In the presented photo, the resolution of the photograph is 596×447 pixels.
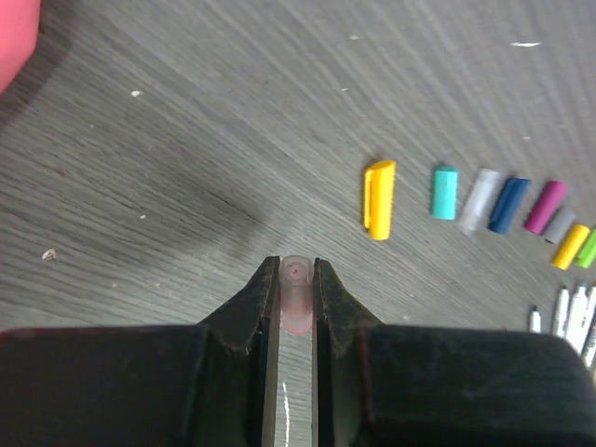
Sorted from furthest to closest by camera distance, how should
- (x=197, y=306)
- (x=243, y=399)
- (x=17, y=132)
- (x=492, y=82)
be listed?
(x=492, y=82), (x=197, y=306), (x=17, y=132), (x=243, y=399)

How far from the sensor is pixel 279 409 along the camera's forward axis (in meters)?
0.217

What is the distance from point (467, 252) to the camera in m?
0.259

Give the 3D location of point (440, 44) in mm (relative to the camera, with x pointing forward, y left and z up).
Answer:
(183, -72, 92)

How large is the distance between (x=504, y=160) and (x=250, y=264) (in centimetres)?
18.6

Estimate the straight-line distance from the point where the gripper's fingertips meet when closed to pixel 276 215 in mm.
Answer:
31

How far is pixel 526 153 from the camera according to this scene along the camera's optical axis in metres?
0.253

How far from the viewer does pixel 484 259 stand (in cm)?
27.2

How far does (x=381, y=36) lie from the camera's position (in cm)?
16.6

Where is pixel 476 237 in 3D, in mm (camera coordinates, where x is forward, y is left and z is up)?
(257, -126, -9)

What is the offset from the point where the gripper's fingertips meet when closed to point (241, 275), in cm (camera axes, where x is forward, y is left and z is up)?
(2.3, 2.4, -0.7)

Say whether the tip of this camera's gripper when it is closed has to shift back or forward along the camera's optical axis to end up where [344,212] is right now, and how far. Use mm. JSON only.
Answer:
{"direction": "forward", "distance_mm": 40}

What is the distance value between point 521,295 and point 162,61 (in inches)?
13.28

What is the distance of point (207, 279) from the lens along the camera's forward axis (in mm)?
164

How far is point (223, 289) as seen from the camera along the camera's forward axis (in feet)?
0.558

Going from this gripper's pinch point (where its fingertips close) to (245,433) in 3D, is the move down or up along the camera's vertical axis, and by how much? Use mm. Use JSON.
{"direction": "down", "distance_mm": 23}

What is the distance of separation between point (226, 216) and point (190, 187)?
0.021 m

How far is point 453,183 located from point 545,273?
19.7 cm

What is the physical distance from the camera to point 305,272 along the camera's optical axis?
0.136 meters

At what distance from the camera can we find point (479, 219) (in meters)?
0.238

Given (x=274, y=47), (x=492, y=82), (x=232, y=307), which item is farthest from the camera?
(x=492, y=82)

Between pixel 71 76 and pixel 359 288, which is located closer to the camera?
pixel 71 76

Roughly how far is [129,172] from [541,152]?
10.72 inches

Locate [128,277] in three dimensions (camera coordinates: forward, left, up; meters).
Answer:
(0.146, 0.068, -0.021)

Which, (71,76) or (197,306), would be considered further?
(197,306)

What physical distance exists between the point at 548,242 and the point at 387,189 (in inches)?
8.00
